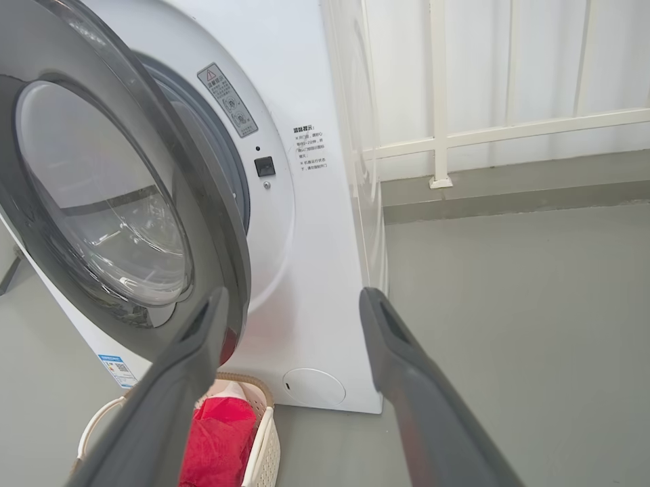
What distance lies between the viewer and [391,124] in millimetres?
1071

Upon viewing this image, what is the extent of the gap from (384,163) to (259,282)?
31.76 inches

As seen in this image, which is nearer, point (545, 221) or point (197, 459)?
point (197, 459)

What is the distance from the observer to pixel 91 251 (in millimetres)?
465

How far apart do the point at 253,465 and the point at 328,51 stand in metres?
0.439

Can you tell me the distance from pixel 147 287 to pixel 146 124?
0.986 ft

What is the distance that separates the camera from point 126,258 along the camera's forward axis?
1.524ft

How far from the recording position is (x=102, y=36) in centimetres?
20.4

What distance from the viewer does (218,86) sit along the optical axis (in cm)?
33.3

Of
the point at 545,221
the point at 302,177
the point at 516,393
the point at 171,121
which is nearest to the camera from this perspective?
the point at 171,121

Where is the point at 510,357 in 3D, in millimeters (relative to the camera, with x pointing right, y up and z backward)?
(316, -196, -610)

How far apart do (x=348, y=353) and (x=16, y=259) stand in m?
1.729

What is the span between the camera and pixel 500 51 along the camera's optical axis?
37.73 inches

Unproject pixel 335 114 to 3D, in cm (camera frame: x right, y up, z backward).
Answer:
(0.9, 12.3, -31.7)

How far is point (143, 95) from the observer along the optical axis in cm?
21.0

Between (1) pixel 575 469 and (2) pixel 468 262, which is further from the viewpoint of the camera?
(2) pixel 468 262

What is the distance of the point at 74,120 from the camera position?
1.167ft

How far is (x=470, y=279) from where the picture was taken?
2.682ft

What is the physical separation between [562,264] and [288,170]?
72.7 cm

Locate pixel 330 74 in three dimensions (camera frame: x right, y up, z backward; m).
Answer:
(0.005, 0.154, -0.302)

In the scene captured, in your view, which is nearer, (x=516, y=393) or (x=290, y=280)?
(x=290, y=280)

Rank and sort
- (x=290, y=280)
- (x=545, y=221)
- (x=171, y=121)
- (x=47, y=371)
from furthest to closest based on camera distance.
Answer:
1. (x=545, y=221)
2. (x=47, y=371)
3. (x=290, y=280)
4. (x=171, y=121)

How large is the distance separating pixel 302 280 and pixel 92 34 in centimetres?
31.7
